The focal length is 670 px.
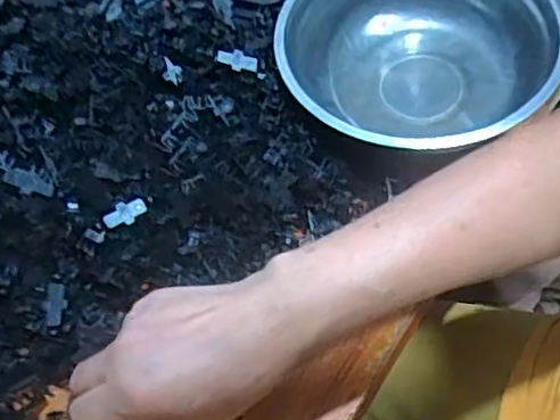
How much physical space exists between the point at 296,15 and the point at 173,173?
0.537 ft

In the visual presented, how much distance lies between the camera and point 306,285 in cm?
34.5

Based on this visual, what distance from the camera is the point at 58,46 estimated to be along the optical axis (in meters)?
0.51

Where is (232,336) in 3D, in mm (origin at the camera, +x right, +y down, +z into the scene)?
(-23, 65, 343)

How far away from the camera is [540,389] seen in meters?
0.45

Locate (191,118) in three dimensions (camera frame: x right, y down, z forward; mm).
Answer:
(-55, -59, 479)

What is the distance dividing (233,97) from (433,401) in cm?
27.0

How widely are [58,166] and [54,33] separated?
119 mm

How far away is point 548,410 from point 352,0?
0.35 meters

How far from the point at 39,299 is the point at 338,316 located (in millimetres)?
204

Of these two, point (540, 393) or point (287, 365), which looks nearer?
point (287, 365)

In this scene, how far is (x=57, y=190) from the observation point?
0.45m

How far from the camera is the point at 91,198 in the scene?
460 millimetres

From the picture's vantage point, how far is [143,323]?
1.164ft

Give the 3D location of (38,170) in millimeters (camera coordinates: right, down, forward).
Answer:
(-141, -21, 446)

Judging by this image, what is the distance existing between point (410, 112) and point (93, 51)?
0.23 m

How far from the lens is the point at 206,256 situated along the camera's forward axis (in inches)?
17.84

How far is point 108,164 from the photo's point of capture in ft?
1.54

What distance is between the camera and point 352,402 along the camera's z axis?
0.40 m

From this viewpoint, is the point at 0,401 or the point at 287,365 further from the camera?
the point at 0,401
